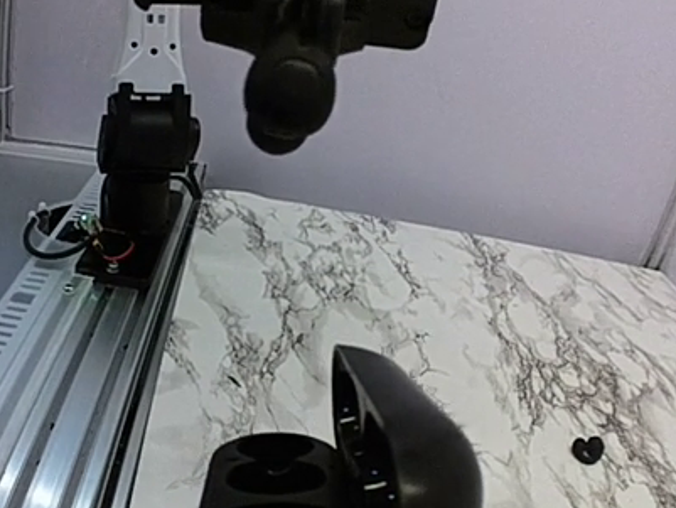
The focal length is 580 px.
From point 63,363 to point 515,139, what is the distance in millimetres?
643

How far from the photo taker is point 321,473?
0.294 ft

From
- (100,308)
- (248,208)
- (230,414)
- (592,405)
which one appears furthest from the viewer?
(248,208)

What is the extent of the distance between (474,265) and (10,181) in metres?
0.55

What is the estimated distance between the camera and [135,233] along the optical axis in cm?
52.4

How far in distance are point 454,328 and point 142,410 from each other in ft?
1.00

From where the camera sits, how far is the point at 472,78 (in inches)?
28.79

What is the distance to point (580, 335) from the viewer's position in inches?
23.33

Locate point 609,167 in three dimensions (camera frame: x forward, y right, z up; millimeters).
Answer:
(816, 414, 130)

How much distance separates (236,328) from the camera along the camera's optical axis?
46.3 cm

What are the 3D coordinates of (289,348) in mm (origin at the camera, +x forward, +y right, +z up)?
(457, -38, -75)

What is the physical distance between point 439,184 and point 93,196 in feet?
1.49

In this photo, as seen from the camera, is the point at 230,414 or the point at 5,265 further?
the point at 5,265

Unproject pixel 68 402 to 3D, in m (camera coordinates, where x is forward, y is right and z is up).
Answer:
(0.345, -0.176, -0.098)

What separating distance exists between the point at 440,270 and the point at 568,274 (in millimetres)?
207

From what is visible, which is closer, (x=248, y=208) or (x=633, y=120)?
(x=248, y=208)

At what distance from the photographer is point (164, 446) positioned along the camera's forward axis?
33.6 cm

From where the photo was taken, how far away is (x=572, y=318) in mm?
619

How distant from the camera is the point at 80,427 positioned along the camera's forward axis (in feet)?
1.08

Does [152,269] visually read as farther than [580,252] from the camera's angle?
No

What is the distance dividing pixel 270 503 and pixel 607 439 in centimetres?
45.2

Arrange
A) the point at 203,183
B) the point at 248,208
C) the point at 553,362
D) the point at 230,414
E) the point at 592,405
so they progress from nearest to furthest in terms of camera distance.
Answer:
the point at 230,414 → the point at 592,405 → the point at 553,362 → the point at 248,208 → the point at 203,183

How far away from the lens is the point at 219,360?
42.3 cm
